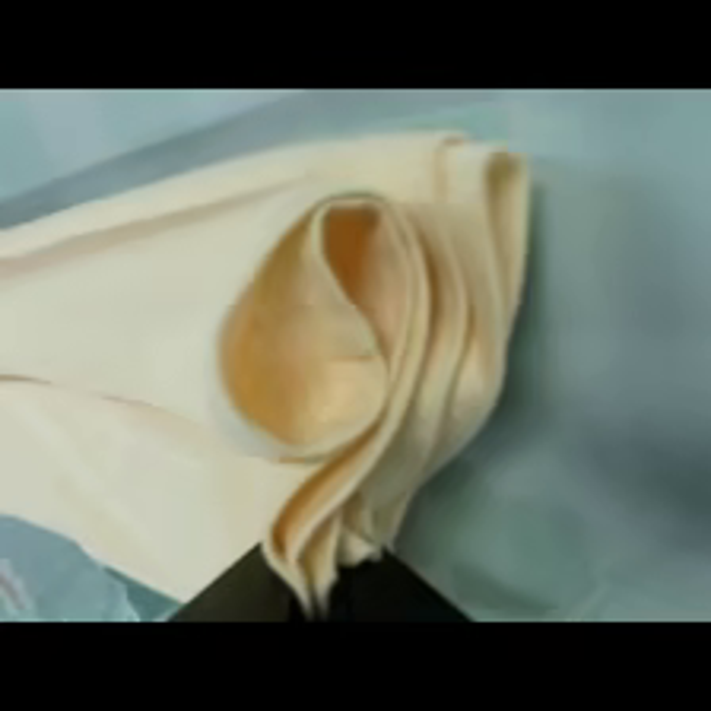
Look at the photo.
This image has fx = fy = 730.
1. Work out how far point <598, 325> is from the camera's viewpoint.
~13.7 centimeters
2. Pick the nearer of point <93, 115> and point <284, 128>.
point <284, 128>
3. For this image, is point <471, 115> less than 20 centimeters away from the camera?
yep
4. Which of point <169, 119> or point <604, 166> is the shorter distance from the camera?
point <604, 166>
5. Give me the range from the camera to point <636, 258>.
~12.0 centimeters
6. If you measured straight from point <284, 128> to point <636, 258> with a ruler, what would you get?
~7.9 centimeters
